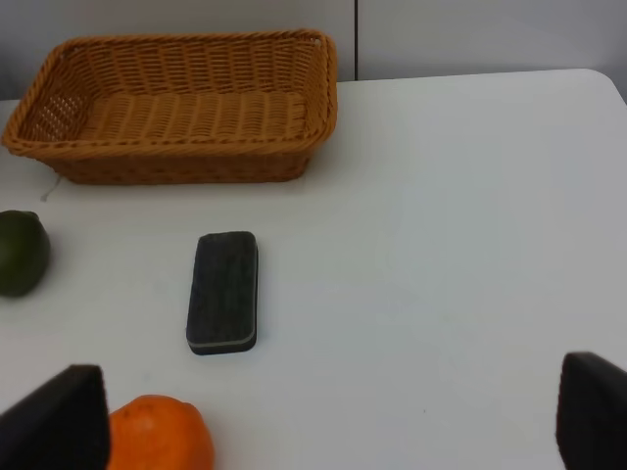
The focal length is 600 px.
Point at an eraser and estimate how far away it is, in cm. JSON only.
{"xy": [222, 291], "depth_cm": 45.1}
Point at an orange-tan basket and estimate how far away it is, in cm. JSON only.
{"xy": [176, 109], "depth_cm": 64.3}
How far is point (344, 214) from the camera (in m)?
0.525
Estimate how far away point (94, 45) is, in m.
0.623
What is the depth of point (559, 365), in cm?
41.7
